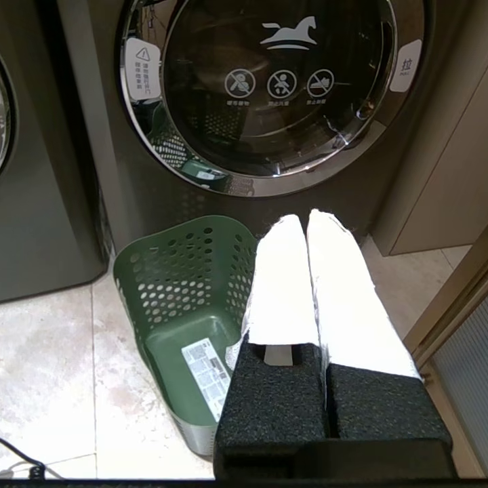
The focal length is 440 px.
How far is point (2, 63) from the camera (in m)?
0.642
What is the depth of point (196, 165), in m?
0.829
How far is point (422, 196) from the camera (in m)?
1.038
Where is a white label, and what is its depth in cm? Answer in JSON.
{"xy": [410, 51], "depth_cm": 75.5}
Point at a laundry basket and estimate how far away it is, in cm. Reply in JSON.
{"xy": [184, 268], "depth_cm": 93.7}
